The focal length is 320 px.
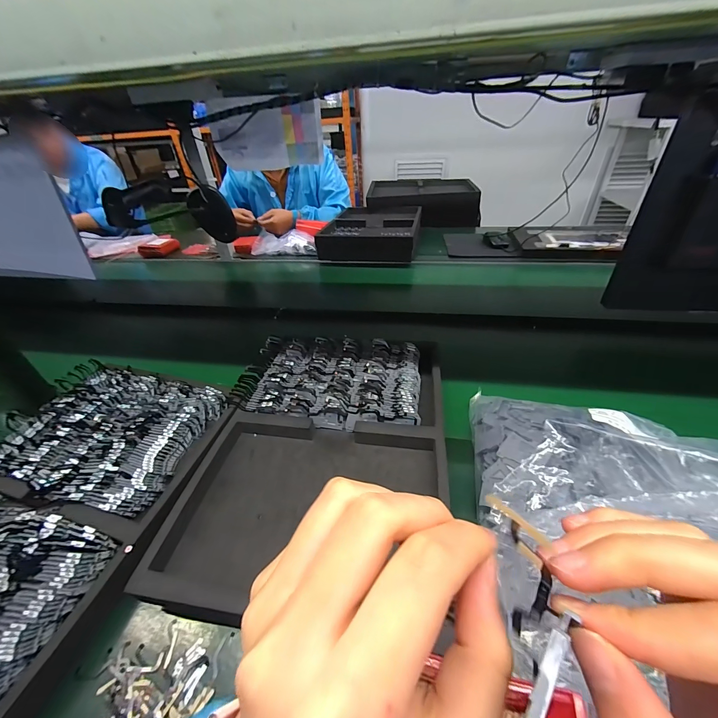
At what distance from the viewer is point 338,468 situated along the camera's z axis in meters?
0.407

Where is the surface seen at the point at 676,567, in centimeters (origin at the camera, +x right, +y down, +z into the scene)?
(8.4, 5.6, 8.5)

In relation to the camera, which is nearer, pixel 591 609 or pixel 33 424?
pixel 591 609

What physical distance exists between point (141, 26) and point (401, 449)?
45.8 cm

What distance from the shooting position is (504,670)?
87 mm

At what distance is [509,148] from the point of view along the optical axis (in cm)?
212.6

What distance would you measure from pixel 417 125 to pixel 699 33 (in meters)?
2.076

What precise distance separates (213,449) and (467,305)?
2.969ft

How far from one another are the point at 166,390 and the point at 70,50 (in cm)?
39.4

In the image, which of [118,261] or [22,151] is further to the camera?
[118,261]

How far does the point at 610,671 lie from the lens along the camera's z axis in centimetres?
8.4

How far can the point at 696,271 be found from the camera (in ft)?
1.734

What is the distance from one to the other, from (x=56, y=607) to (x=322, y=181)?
1.374 m

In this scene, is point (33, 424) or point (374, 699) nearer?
point (374, 699)

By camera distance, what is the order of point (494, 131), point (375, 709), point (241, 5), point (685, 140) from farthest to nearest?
point (494, 131) > point (685, 140) > point (241, 5) > point (375, 709)

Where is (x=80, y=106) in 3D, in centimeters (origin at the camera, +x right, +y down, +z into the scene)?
(-77.7, -70.4, 89.0)

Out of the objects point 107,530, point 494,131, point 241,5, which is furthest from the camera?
point 494,131

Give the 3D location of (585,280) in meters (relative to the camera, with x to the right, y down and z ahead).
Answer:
(0.610, -0.213, 0.860)

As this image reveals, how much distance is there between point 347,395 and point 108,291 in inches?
31.90

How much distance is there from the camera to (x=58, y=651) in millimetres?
279

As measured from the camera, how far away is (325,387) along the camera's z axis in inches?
19.48

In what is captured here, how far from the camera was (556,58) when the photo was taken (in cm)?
62.5

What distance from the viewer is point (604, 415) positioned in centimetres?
35.2
